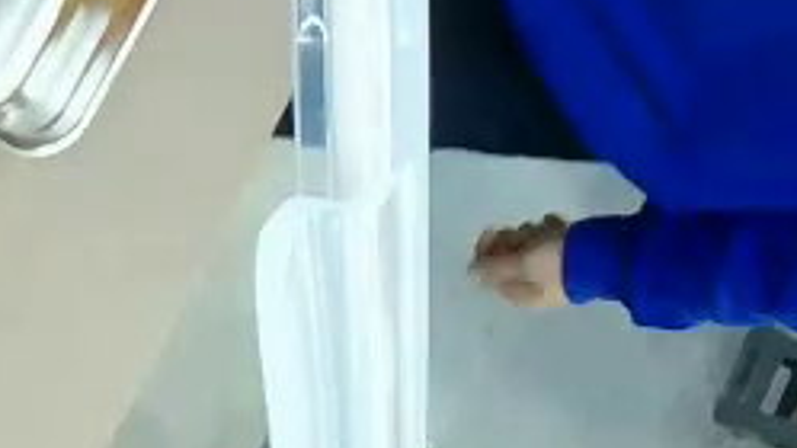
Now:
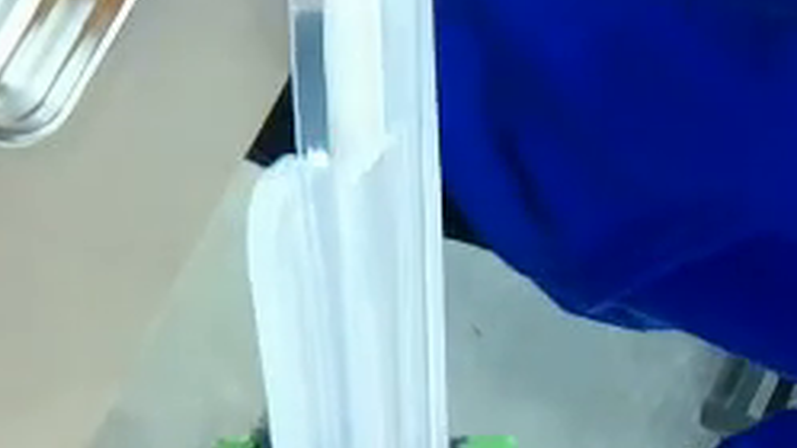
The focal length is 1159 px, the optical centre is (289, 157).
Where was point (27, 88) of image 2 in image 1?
[47, 99]
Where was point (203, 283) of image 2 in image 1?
[217, 284]
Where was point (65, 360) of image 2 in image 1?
[86, 360]
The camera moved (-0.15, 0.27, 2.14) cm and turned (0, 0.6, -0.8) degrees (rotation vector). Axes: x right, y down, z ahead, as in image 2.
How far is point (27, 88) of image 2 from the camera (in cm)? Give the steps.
Match in image 1: (47, 99)
Lens distortion: small
With the camera's turn undone = (47, 99) rotated by (0, -0.6, 0.8) degrees = (35, 95)
Disparity in x = 35 - 27 = 8 px, too small to triangulate
Depth by eye ~ 50.3 cm
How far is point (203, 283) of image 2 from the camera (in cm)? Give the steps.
Match in image 1: (217, 284)
Lens distortion: small
With the camera's turn undone = (217, 284) rotated by (0, -0.6, 0.8) degrees = (203, 283)
Disparity in x = 203 - 203 = 0 px, too small to triangulate
Depth by eye ~ 178.0 cm
